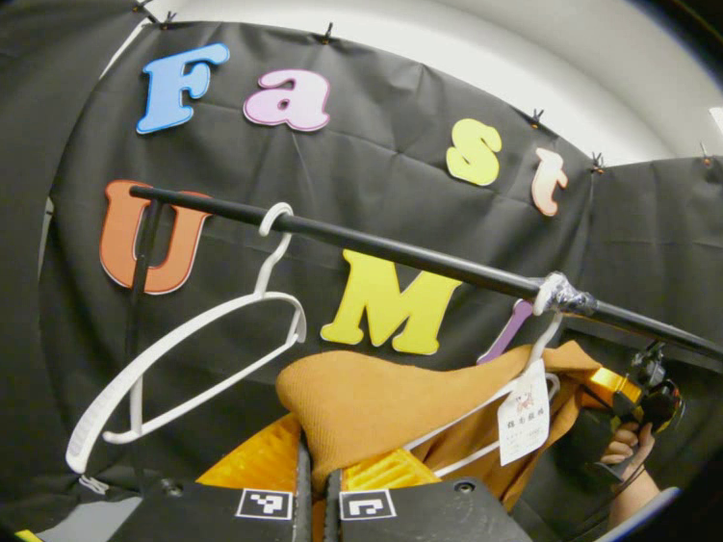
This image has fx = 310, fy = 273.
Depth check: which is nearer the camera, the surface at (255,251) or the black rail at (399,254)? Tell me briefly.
The closer one is the black rail at (399,254).
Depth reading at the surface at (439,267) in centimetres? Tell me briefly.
The depth is 18.6 centimeters.
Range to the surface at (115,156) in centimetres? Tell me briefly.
Maybe 50.7 centimeters.
